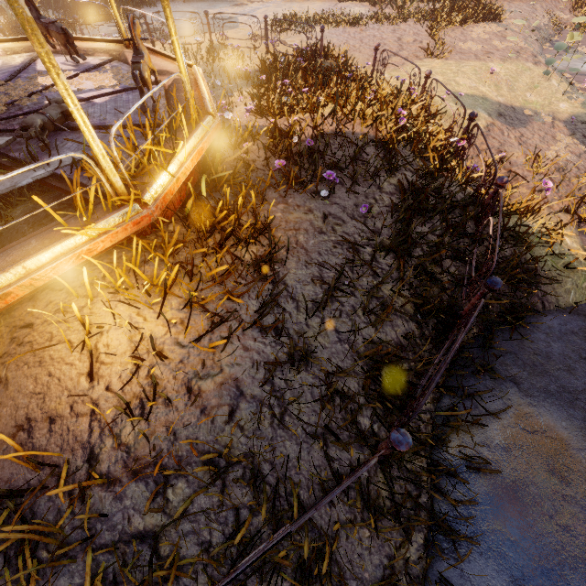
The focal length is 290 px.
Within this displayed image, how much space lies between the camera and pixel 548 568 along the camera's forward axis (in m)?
2.85

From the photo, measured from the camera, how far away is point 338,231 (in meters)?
4.42

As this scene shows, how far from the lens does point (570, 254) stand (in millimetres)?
4766

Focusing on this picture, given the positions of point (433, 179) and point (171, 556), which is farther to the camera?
point (433, 179)

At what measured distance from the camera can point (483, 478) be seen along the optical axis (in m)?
3.28

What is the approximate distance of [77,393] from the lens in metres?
2.51

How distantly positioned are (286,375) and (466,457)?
7.29ft

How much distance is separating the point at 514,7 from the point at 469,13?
3.67 metres

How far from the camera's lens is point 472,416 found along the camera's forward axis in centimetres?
365

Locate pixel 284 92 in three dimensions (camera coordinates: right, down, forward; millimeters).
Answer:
(-232, -5364, 7820)

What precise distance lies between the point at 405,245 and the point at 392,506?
115 inches

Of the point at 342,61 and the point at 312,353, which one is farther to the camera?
the point at 342,61

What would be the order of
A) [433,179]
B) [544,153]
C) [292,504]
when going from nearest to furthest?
[292,504], [433,179], [544,153]

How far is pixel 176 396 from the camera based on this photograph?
2.57m

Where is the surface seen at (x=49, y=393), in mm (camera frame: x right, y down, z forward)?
(-2095, 864, 2525)

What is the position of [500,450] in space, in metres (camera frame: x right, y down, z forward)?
(2.43, 1.84, 3.44)

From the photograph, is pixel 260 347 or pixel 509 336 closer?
pixel 260 347

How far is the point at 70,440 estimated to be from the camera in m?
2.36

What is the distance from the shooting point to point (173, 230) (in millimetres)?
3791

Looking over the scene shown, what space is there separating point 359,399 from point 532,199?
516 cm

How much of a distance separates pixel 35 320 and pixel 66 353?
600mm

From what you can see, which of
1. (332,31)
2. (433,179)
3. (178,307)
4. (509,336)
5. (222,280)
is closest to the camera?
(178,307)

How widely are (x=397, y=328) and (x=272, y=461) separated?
1.99 metres
